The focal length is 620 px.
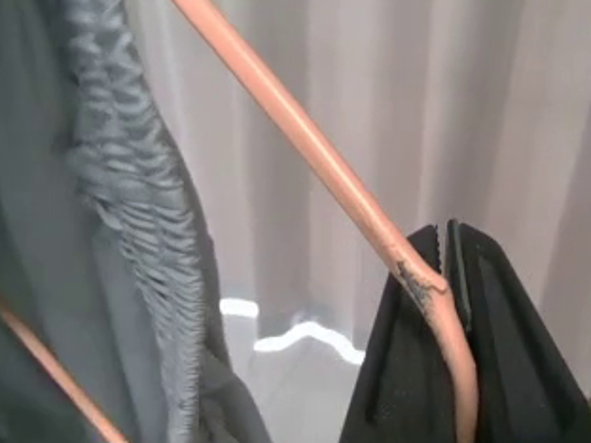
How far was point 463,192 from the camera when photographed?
3.789ft

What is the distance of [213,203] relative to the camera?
146.7 centimetres

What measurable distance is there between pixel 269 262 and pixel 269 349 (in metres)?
0.247

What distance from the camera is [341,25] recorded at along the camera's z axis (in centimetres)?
111.0

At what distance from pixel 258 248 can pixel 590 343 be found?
0.778 metres

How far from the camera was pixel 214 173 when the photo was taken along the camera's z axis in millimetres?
1428

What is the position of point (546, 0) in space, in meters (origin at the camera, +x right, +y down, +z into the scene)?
(0.392, -0.347, 0.917)

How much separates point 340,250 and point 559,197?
517mm

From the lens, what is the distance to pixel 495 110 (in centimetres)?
104.4

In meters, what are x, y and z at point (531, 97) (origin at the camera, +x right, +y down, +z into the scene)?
(0.403, -0.213, 1.000)

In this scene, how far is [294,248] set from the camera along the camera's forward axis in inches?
57.20

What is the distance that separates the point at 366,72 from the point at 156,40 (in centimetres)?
45.4

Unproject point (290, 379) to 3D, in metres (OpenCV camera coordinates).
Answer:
(-0.010, 0.390, 1.484)

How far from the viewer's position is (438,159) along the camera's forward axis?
114.7cm

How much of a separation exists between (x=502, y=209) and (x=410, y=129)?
0.775ft

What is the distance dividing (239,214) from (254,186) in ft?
0.332

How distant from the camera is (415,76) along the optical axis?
3.569ft

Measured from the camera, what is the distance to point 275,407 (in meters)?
1.410
